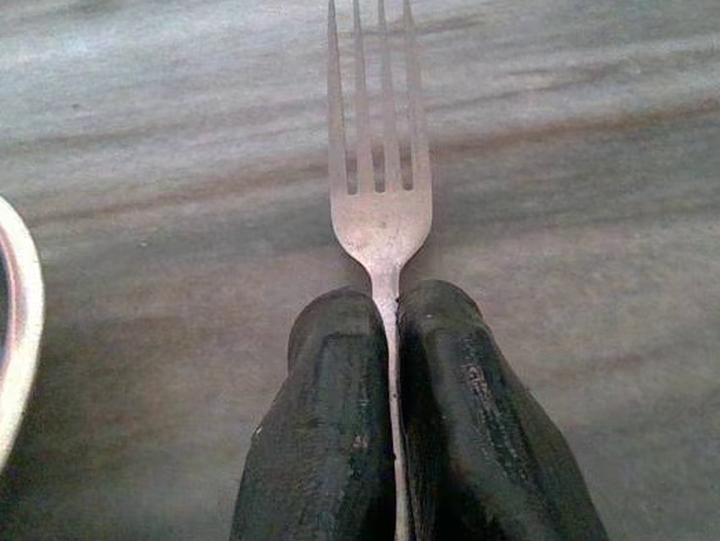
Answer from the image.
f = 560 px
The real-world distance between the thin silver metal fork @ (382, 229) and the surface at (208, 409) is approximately 2 inches.
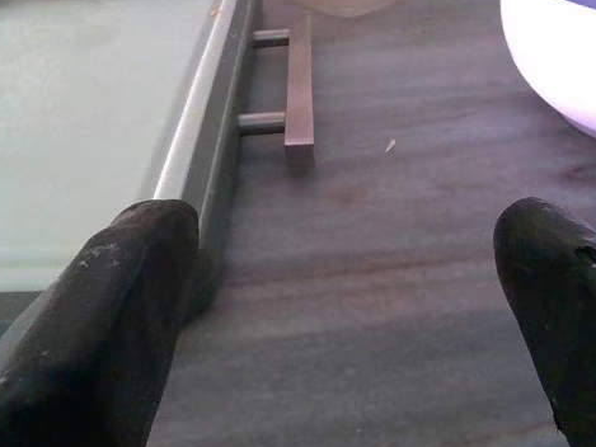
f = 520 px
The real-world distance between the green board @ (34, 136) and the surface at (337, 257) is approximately 5 inches.
